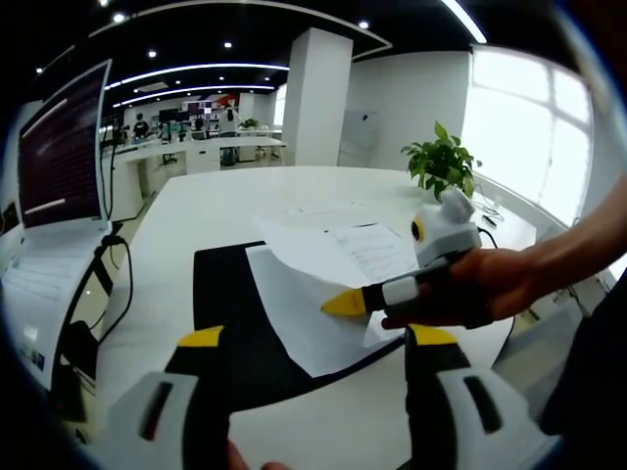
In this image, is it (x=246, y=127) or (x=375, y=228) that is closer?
(x=375, y=228)

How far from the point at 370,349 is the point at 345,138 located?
12.653 feet

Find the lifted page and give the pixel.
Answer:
(323, 284)

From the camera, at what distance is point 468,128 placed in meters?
1.737

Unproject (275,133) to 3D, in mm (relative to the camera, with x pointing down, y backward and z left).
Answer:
(-2824, -5185, 1119)

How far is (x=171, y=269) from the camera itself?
0.323 metres

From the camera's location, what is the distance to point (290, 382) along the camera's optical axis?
0.196 metres

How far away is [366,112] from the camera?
2987 millimetres

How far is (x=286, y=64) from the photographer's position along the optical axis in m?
4.040

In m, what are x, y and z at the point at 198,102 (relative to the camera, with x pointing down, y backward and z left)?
(-3.101, -3.496, 2.744)

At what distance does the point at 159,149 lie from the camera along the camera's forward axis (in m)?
1.907

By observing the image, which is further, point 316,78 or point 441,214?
point 316,78

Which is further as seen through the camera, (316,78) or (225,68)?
(225,68)

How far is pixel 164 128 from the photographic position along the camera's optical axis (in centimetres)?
368.9

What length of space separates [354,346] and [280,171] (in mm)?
924

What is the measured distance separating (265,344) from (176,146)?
2.767 meters

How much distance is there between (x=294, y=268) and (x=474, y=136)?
2.667m

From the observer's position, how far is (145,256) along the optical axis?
1.105ft
